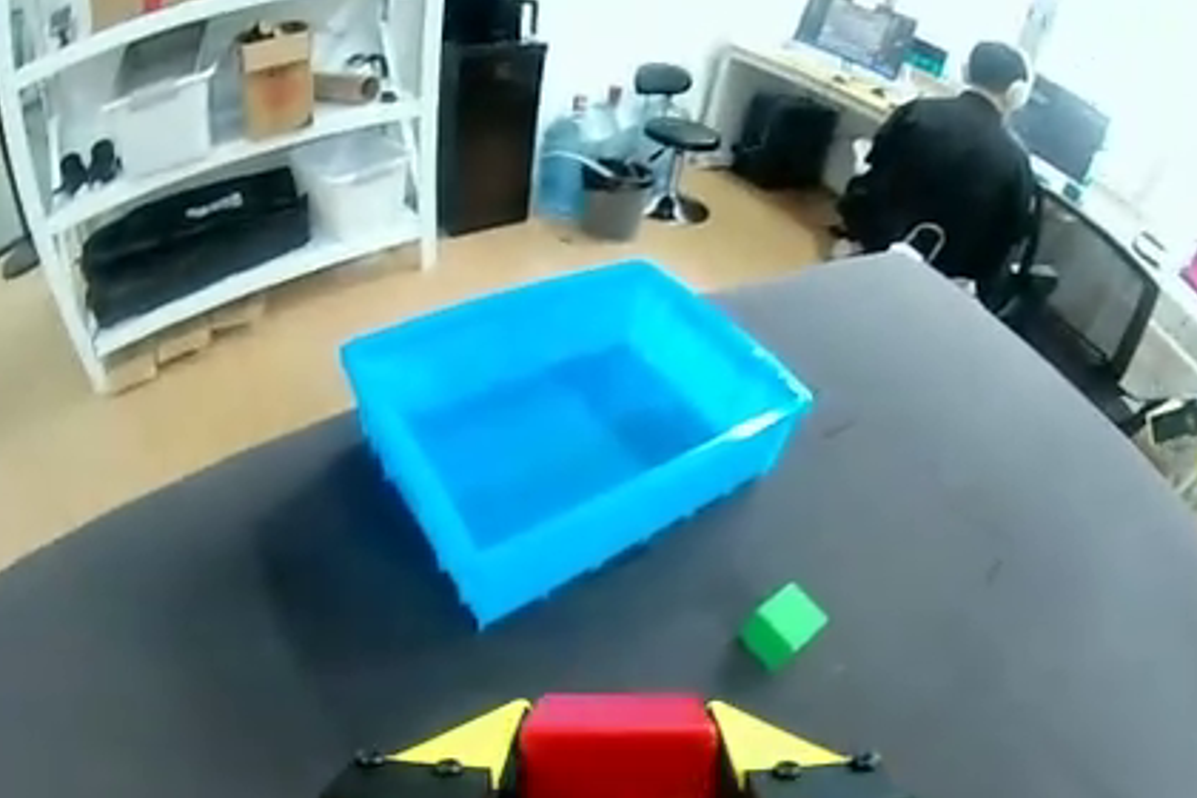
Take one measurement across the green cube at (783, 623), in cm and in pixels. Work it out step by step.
True size ≈ 4.5 cm
Endpoints: (750, 656), (811, 596)
Size in the image = √((811 − 750)² + (656 − 596)²) = 86 px
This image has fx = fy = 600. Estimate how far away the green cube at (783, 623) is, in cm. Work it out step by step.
Depth = focal length × true size ÷ size in the image = 600 × 4.5 ÷ 86 = 31.4 cm
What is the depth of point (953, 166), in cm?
133.2
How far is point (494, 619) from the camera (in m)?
0.297
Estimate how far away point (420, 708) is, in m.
0.261
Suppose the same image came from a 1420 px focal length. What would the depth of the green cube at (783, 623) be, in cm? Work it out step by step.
Depth = focal length × true size ÷ size in the image = 1420 × 4.5 ÷ 86 = 74.3 cm
